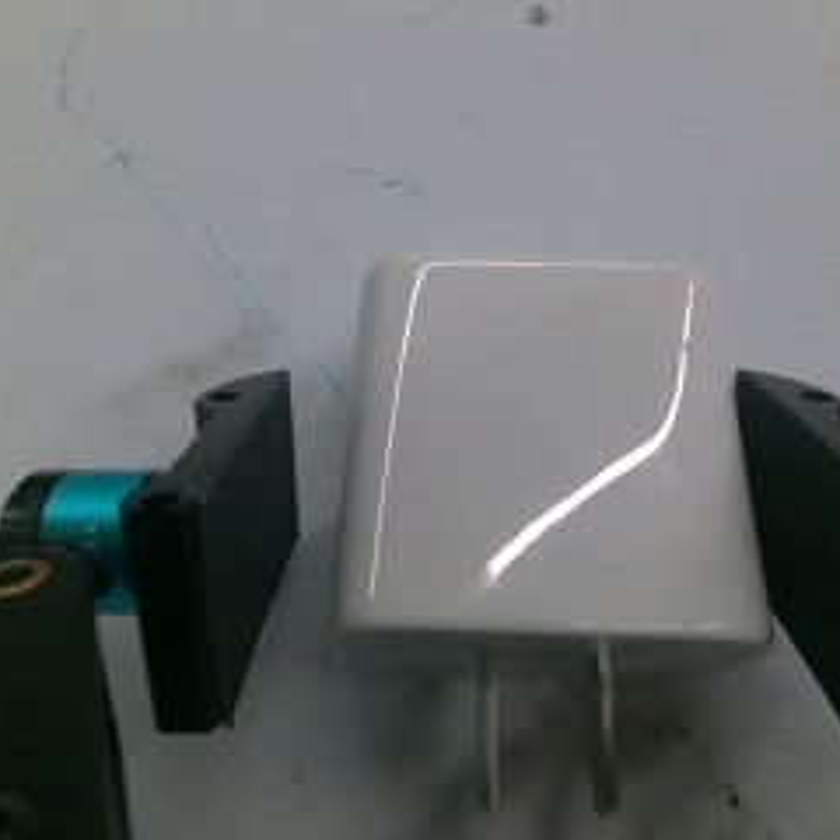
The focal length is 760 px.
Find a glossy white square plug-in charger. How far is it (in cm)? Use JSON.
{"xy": [551, 547], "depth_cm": 7.4}
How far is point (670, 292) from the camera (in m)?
0.088
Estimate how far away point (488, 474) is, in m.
0.077
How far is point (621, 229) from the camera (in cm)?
13.7
